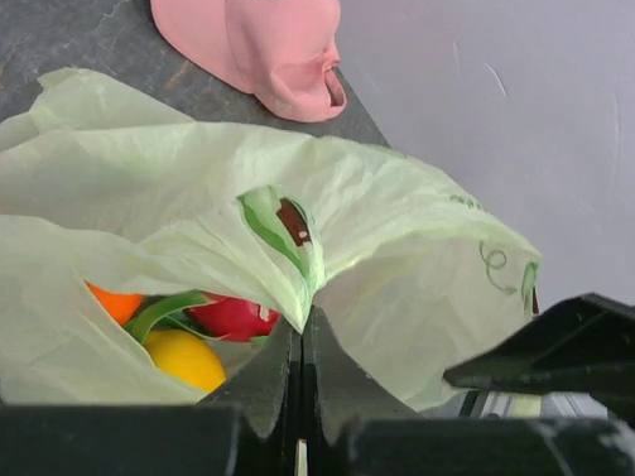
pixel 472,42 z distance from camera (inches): 26.1
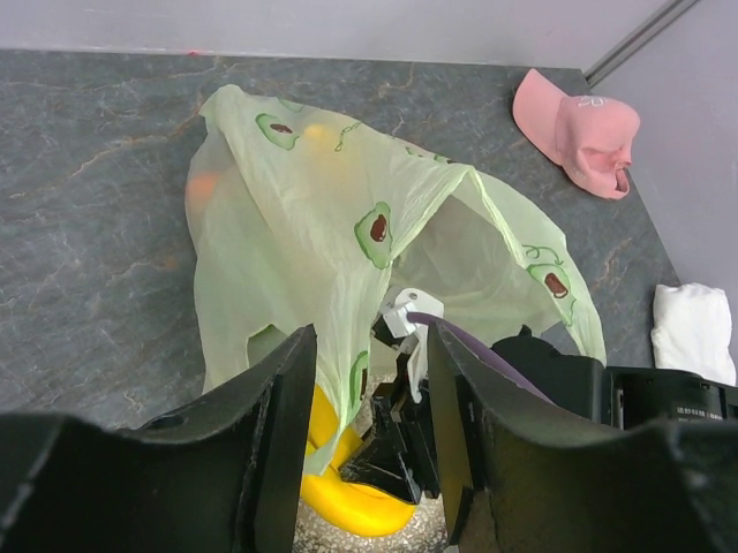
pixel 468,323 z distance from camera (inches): 18.5
